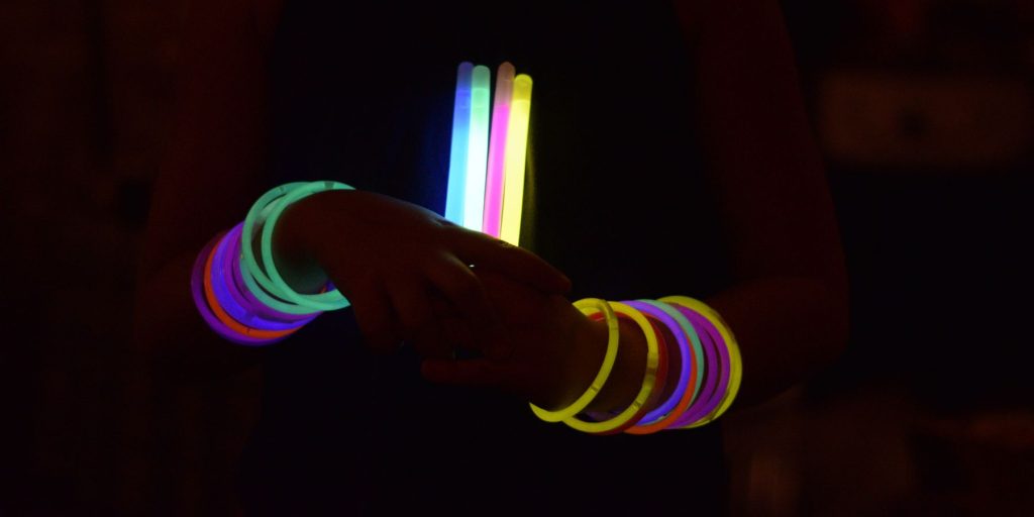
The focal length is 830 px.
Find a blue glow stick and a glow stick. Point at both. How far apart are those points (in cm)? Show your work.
Blue glow stick: at (478, 149), depth ≈ 41.0 cm
Glow stick: at (498, 148), depth ≈ 41.3 cm
Difference in the image plane ≈ 1.0 cm
Depth difference = 41.3 - 41.0 = 0.3 cm
Straight-line distance = sqrt(difference in the image plane^2 + depth difference^2) = sqrt(1.0^2 + 0.3^2) = 1.0 cm
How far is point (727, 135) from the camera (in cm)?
45.3
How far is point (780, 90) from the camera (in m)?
0.455
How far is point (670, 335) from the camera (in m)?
0.386
